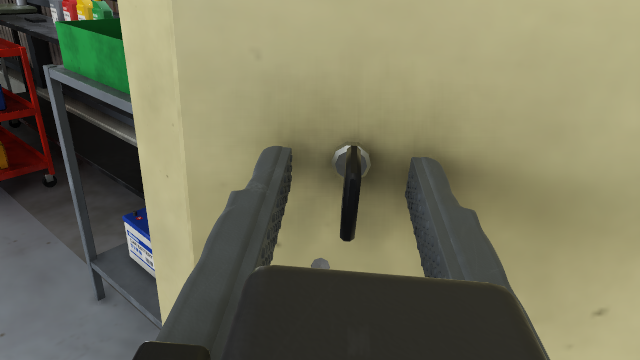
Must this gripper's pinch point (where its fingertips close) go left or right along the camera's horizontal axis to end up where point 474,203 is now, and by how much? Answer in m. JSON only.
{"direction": "right", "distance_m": 0.054}

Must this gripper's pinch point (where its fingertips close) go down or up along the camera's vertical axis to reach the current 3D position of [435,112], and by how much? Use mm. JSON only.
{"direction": "up", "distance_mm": 23}

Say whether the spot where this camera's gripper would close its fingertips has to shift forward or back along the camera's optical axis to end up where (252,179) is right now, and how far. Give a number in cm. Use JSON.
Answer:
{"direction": "back", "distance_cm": 2.8}

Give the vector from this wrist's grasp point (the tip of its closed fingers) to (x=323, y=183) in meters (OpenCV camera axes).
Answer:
(-0.010, 0.005, 0.016)

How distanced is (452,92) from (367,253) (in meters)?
0.081

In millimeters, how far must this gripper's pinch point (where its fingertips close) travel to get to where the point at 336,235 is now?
39

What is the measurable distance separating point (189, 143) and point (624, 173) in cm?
17.6

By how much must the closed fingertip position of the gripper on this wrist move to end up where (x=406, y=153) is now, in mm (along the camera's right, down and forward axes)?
(24, -7, 7)

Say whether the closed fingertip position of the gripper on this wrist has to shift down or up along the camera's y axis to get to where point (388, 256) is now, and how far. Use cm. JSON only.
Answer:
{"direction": "down", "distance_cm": 3.8}

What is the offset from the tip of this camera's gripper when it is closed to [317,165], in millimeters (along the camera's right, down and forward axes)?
(-12, -3, 12)

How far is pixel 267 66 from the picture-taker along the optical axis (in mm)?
164

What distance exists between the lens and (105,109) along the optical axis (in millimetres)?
2757

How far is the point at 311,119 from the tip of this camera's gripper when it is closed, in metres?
0.026

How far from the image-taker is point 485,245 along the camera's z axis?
112 mm

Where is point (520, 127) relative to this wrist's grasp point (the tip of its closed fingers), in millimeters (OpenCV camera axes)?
(66, -17, -1)

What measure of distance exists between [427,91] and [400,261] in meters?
0.079

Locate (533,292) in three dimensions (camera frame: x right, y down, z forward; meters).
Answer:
(0.099, 0.052, 0.201)

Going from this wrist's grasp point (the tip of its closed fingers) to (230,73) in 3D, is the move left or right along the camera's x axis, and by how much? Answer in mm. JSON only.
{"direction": "left", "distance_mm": 46}

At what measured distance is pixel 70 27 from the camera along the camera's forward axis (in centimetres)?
125.0

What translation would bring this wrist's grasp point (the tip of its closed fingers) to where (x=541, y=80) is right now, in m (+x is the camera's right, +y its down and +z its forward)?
(0.070, -0.033, -0.010)
